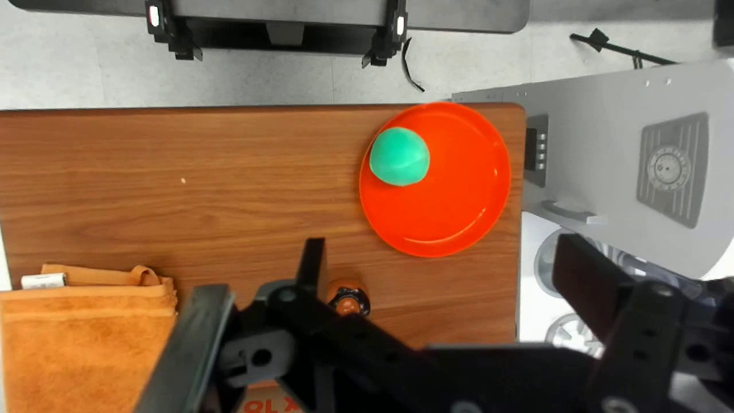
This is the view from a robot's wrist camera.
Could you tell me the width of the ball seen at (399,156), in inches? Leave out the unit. 2.6
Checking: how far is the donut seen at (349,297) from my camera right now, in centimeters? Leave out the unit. 51.0
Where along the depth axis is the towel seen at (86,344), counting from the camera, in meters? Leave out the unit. 0.463
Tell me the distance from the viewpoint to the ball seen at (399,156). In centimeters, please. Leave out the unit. 44.4
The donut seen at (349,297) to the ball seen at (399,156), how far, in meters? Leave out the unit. 0.185
